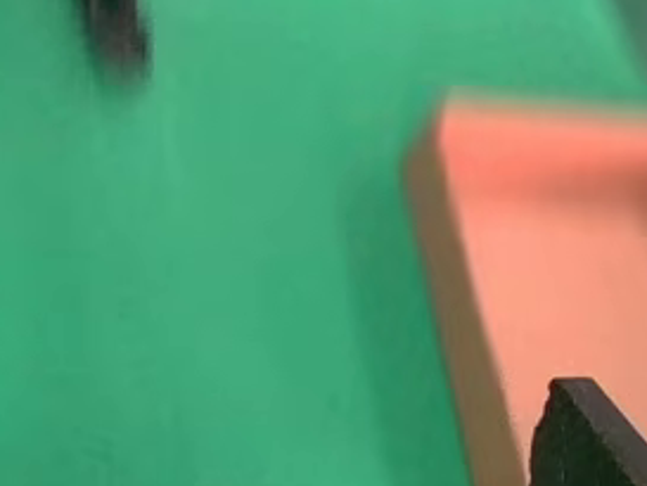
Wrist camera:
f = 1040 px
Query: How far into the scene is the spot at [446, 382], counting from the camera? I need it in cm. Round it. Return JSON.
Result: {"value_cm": 51}
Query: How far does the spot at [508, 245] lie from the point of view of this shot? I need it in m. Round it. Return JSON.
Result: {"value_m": 0.57}
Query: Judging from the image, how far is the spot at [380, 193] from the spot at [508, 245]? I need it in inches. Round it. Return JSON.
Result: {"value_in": 3}
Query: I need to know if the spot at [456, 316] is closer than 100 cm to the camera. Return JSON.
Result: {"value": true}
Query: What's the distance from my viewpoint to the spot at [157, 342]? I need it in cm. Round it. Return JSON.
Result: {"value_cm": 46}
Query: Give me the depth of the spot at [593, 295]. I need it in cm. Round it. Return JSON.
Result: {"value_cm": 57}
